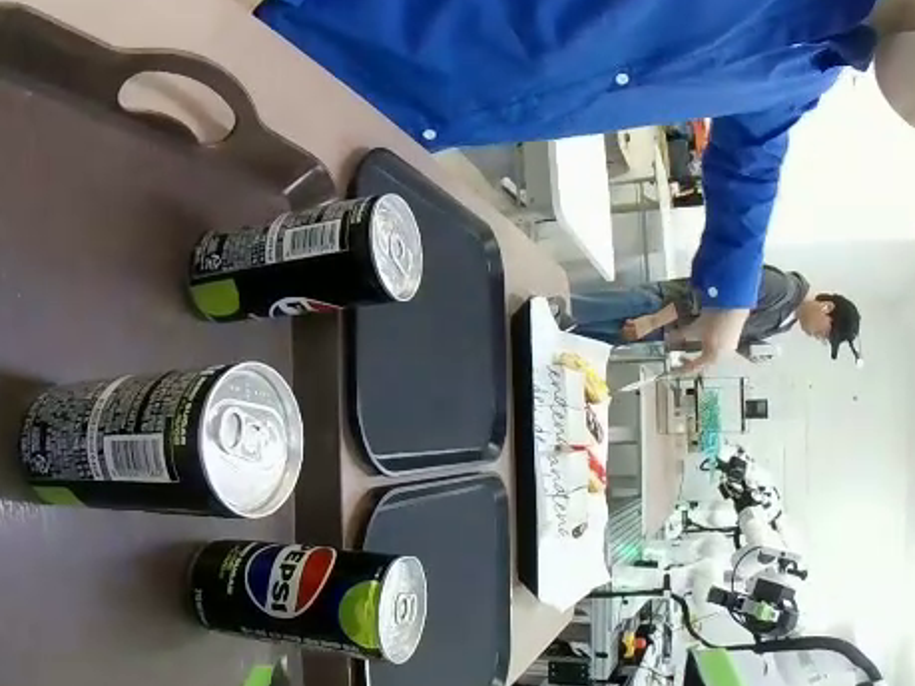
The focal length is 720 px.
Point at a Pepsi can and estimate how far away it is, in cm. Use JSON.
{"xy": [353, 603], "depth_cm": 31.3}
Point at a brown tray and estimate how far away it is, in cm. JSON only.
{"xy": [74, 200], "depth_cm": 29.2}
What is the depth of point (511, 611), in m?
0.843
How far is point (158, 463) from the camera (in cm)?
22.1
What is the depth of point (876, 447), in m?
3.975
